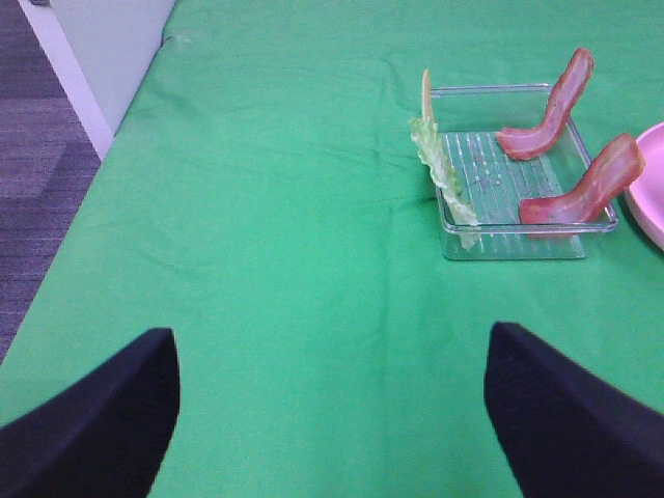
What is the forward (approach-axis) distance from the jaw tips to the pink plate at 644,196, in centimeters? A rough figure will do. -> 34
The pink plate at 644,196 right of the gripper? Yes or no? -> Yes.
